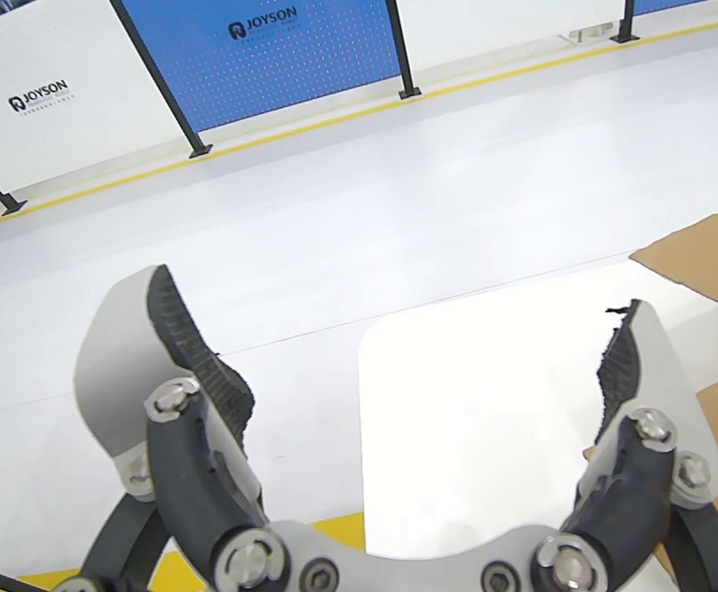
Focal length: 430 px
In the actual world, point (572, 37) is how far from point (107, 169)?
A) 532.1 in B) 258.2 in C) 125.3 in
C) 125.3 in
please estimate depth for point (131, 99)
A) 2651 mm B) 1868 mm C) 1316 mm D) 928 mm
A) 2651 mm
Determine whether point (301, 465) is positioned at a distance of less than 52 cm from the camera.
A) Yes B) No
B) No
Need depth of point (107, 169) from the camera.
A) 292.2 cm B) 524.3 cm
A) 292.2 cm
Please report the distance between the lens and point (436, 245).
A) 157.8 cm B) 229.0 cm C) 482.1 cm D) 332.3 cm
A) 157.8 cm
